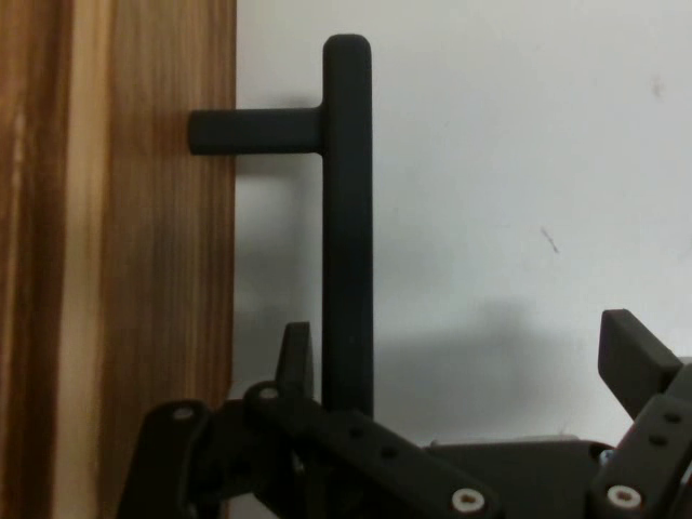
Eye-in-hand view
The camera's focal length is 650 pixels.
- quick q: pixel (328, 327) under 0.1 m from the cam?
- no
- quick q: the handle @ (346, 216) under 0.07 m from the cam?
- no
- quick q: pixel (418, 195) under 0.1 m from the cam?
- no
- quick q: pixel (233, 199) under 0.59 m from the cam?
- yes
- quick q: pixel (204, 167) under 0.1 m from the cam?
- no
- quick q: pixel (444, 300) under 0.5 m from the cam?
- yes
